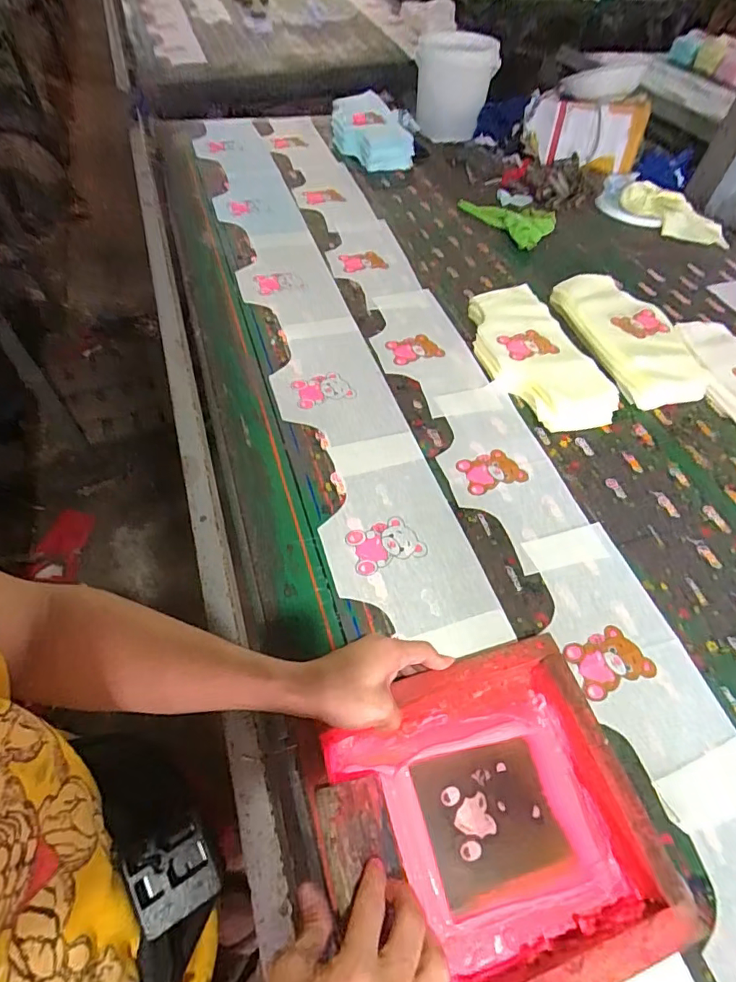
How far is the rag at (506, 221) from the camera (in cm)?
110.1
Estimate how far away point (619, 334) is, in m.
0.803
